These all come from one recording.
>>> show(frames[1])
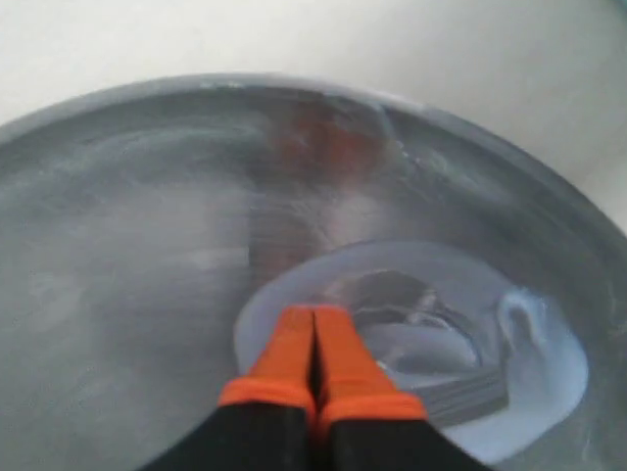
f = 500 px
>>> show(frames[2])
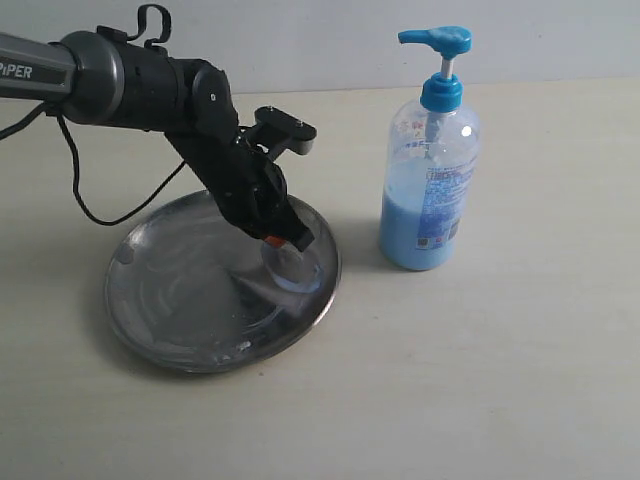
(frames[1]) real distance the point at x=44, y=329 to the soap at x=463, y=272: 10.6 centimetres
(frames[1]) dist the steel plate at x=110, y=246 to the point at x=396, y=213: 7.3 centimetres
